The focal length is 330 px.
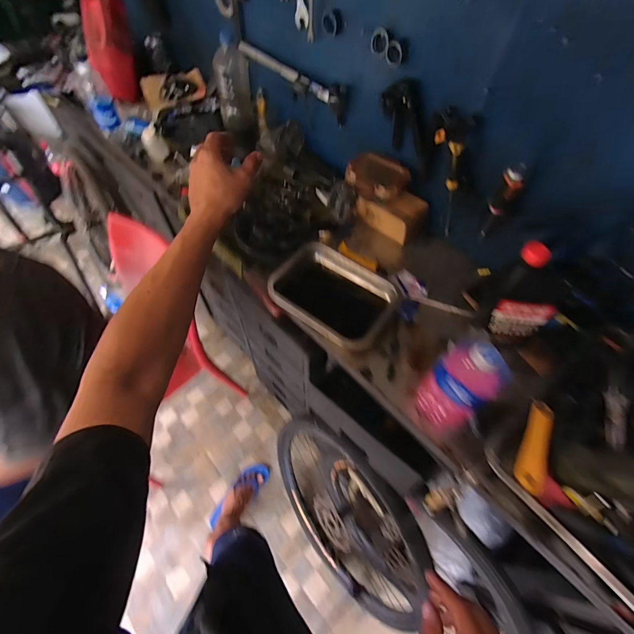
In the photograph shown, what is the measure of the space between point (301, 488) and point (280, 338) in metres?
0.692

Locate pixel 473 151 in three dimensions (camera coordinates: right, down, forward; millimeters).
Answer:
(302, -319, 640)

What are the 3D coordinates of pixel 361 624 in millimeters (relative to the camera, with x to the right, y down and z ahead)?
(143, 985, 1066)

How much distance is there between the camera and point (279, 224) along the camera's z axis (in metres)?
0.810

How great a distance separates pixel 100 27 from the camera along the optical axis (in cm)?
102.9

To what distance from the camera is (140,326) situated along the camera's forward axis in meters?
0.341

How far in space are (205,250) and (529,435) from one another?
0.541 metres

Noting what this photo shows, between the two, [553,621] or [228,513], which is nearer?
[553,621]

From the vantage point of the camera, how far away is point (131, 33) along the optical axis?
1.179 metres

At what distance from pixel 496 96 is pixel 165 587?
5.260 ft

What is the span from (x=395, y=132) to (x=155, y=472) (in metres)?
1.427

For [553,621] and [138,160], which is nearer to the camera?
[553,621]

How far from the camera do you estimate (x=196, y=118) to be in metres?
1.035

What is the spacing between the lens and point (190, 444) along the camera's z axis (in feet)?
4.422

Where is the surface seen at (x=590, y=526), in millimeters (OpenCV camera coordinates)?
(376, 289, 458)

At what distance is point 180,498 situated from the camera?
48.87 inches

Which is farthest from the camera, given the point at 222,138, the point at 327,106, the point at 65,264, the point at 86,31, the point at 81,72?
the point at 65,264

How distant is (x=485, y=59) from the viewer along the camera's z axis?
54.7cm

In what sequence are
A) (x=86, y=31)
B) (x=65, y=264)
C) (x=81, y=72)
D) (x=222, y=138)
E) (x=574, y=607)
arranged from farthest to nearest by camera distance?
(x=65, y=264), (x=86, y=31), (x=81, y=72), (x=574, y=607), (x=222, y=138)

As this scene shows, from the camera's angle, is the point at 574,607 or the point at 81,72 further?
the point at 81,72

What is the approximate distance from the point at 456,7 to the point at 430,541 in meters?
1.262

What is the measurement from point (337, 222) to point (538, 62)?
458 millimetres

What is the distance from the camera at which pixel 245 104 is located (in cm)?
91.1
